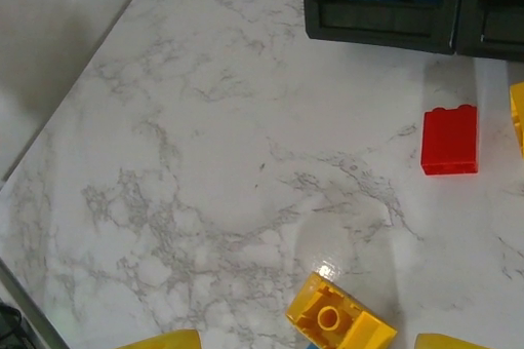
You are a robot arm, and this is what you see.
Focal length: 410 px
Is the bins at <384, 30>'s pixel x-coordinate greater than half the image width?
yes
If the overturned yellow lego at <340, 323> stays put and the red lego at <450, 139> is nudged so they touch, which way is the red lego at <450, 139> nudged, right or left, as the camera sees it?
left
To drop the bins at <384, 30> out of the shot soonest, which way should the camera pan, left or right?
left
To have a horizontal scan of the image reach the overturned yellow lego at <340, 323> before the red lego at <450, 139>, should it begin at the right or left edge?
left
